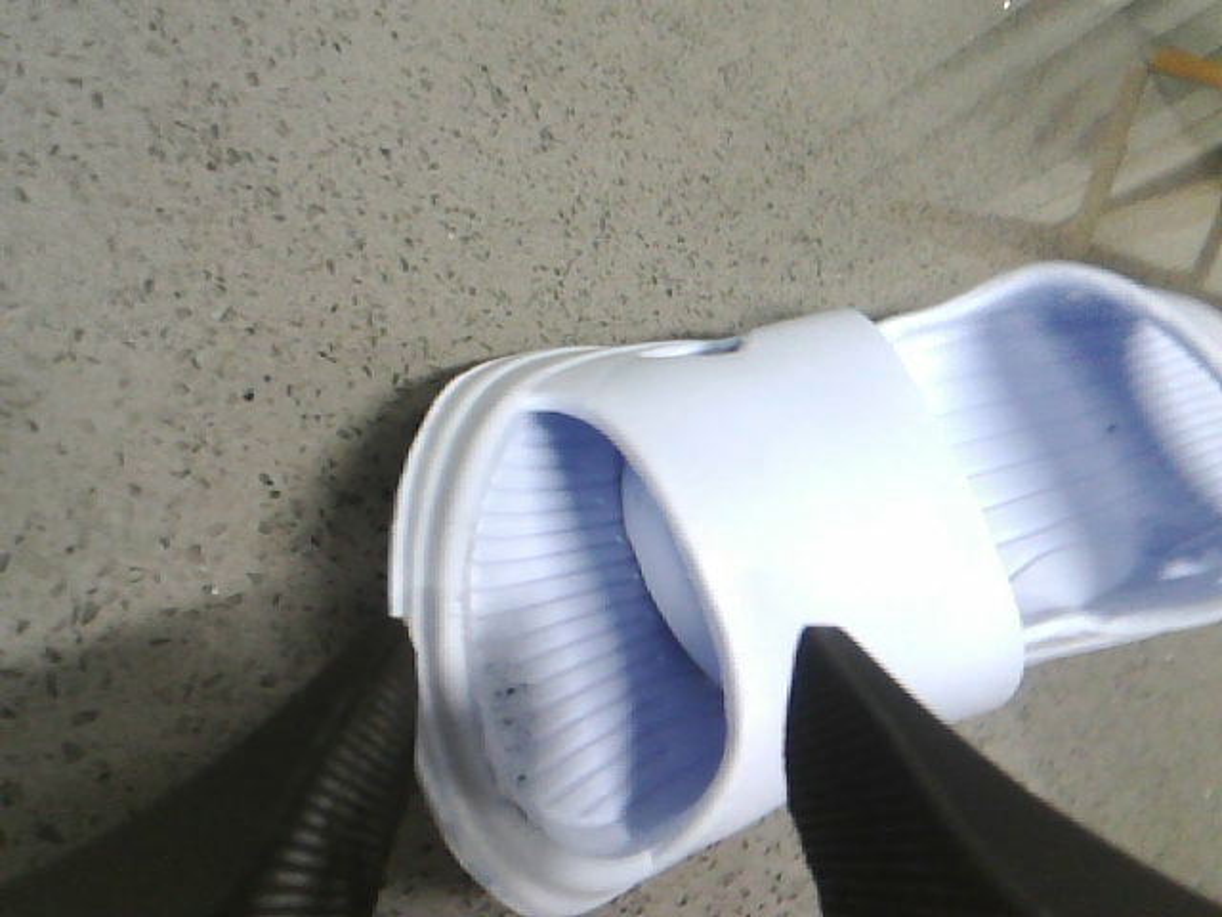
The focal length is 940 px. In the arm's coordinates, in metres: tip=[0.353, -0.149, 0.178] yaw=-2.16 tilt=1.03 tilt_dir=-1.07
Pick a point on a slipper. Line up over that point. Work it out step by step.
Slipper: pixel (545, 526)
Going straight down, the gripper lands at: (459, 730)
Error right in the picture ≈ 0.016 m
Error up in the picture ≈ 0.037 m
Picture right, in the arm's axes = (cos(yaw), sin(yaw)) = (cos(-2.16), sin(-2.16)) = (-0.556, -0.831)
Picture up, in the arm's axes = (-sin(yaw), cos(yaw)) = (0.831, -0.556)
Move = error right × picture right + error up × picture up = 0.016 × (-0.556, -0.831) + 0.037 × (0.831, -0.556) = (0.022, -0.034) m
New position = tip + move = (0.353, -0.149) + (0.022, -0.034) = (0.375, -0.183) m
Length of the move = √(0.022² + (-0.034)²) = 0.040 m
Lined up to begin with (within 0.02 m)? 0.040 ≥ 0.02, so no
